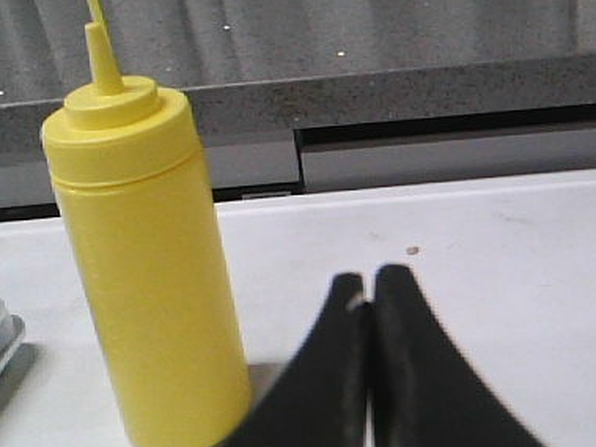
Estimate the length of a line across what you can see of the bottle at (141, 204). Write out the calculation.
Real span ≈ 6.0 cm
Edges: (64, 224), (209, 188)
Span in the image = √((209 - 64)² + (224 - 188)²) = 149 px
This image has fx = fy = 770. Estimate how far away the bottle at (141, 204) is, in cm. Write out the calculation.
Distance from the camera = focal length · real span / span in the image = 770 · 6.0 / 149 = 31.0 cm
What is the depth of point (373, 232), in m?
0.532
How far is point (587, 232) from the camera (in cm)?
50.2
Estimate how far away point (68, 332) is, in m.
0.464
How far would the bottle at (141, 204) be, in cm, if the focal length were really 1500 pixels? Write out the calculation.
Distance from the camera = focal length · real span / span in the image = 1500 · 6.0 / 149 = 60.4 cm
